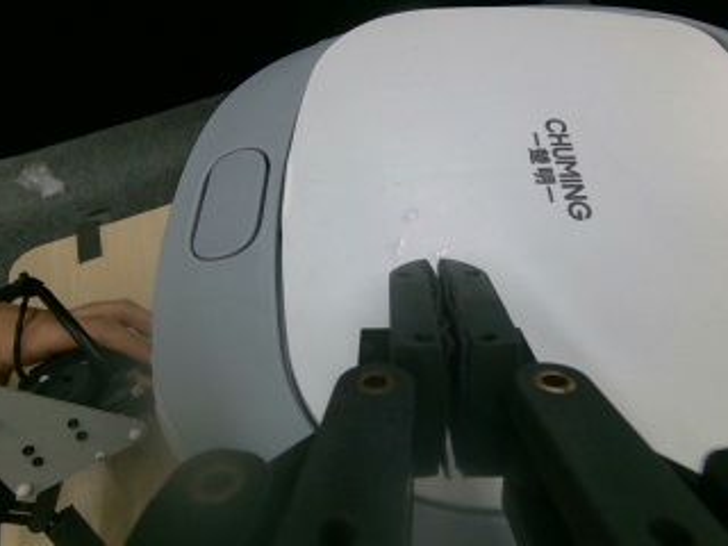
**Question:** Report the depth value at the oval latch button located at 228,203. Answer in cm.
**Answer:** roughly 14.6 cm

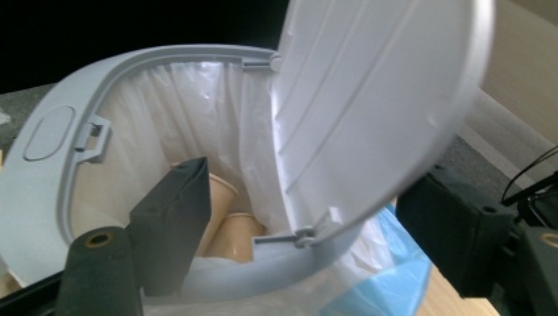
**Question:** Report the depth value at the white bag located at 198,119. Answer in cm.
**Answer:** roughly 26.5 cm

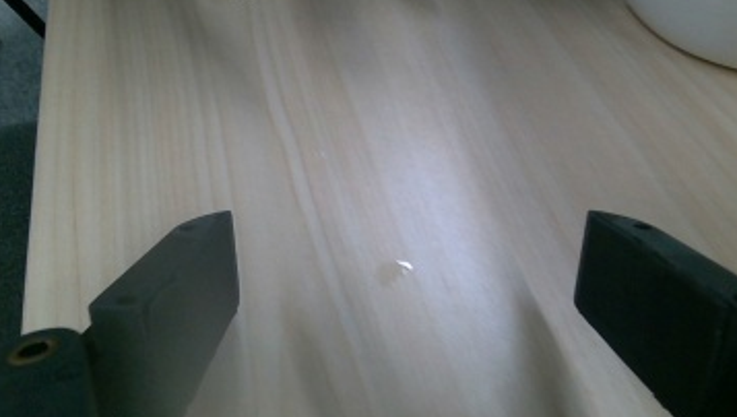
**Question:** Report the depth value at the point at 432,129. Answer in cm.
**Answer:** roughly 15.0 cm

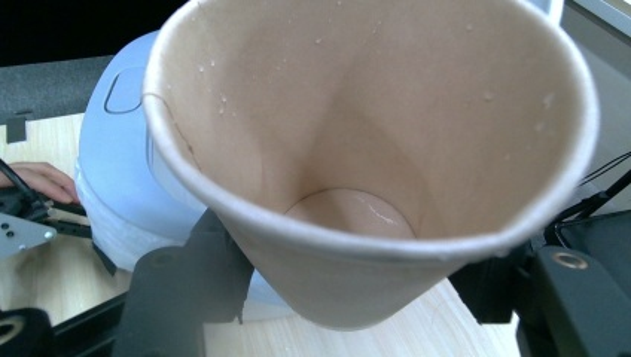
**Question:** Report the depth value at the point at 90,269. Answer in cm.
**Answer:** roughly 35.9 cm

